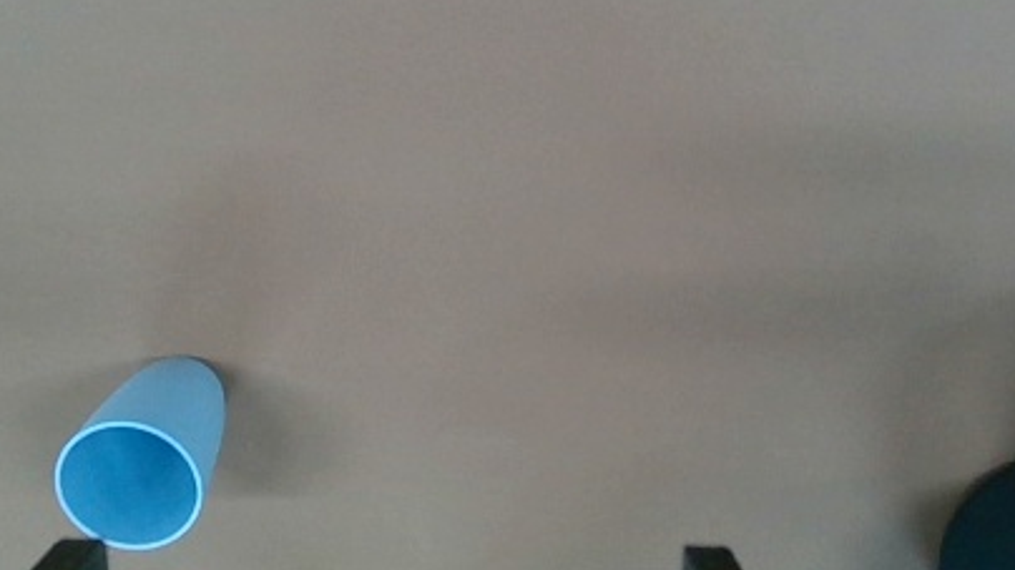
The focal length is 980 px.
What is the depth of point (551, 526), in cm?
64.1
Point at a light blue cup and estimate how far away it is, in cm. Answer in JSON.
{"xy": [136, 468], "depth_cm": 56.6}
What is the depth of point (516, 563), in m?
0.65
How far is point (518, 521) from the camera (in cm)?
64.0
